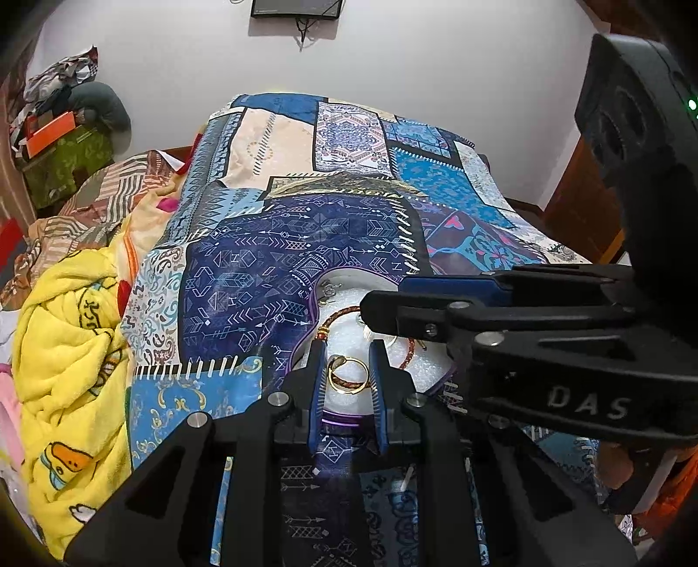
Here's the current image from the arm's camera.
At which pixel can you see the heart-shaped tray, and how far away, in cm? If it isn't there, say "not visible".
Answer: (345, 404), 13 cm
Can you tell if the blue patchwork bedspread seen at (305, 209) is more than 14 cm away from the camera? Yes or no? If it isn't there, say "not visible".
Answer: Yes.
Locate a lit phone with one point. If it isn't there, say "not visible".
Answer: not visible
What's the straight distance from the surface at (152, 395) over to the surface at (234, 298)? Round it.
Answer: 12 cm.
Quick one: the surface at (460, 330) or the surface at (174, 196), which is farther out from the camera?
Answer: The surface at (174, 196).
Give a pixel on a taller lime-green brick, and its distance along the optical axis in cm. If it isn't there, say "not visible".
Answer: not visible
